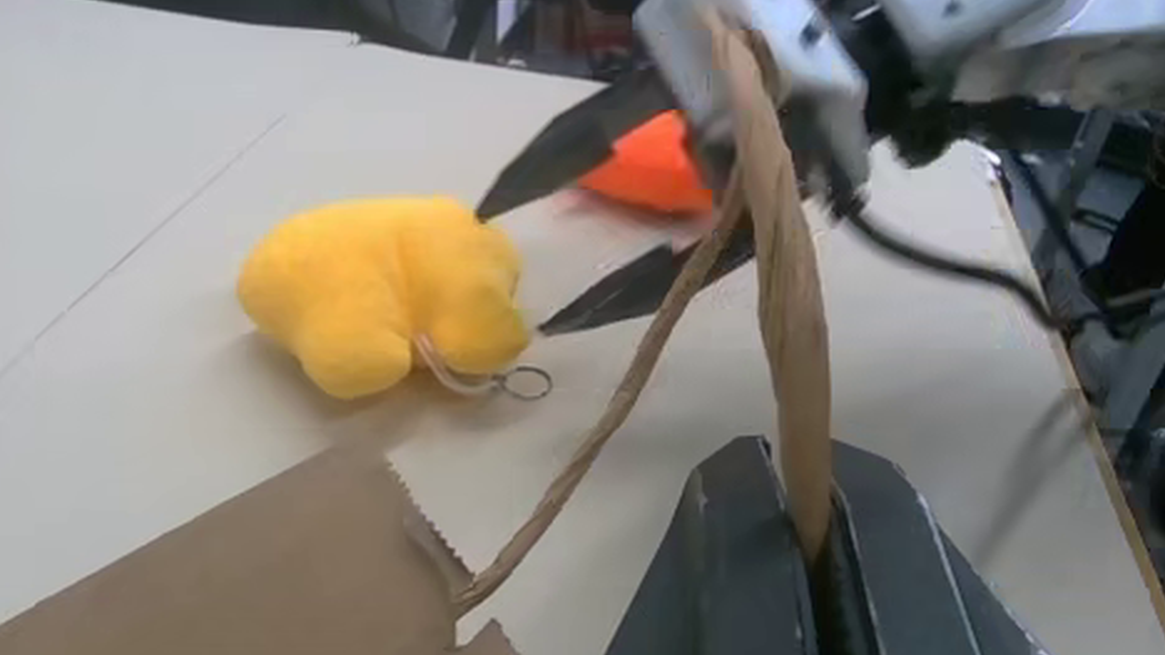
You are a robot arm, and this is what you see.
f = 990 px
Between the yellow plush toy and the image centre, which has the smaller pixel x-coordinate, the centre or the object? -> the object
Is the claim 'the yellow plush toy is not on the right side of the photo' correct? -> yes
